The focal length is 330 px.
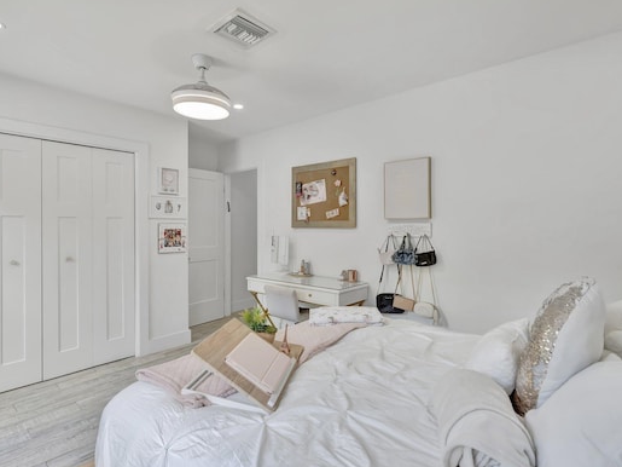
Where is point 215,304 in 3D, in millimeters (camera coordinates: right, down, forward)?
(-1339, 983, 4612)

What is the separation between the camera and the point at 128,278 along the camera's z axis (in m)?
3.27

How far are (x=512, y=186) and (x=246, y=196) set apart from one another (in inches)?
138

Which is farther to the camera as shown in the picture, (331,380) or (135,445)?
(331,380)

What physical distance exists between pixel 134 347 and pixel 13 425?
1187 mm

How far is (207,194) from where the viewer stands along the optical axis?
4.46 meters

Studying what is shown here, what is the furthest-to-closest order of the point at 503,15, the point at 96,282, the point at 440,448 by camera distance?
the point at 96,282 > the point at 503,15 > the point at 440,448

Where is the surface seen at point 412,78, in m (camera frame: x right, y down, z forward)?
(0.82, -1.27, 2.76)

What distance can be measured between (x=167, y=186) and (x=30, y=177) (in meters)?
1.14

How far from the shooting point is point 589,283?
109 cm

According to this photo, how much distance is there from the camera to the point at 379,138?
3206 mm

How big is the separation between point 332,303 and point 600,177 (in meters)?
2.08

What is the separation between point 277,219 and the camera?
407 cm

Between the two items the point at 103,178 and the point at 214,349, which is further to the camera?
the point at 103,178

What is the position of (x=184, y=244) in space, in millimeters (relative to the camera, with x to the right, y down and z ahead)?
(-1415, 126, 3659)

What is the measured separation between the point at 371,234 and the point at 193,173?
2.47 meters

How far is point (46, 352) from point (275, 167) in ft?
9.44

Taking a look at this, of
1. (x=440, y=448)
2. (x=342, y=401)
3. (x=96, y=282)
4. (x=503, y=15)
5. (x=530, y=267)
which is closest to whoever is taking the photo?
(x=440, y=448)

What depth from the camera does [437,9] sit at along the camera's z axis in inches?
74.8

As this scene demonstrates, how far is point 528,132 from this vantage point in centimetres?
245

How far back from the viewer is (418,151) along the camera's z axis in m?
2.97

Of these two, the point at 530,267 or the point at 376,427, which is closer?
the point at 376,427

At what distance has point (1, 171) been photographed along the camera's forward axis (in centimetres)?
254
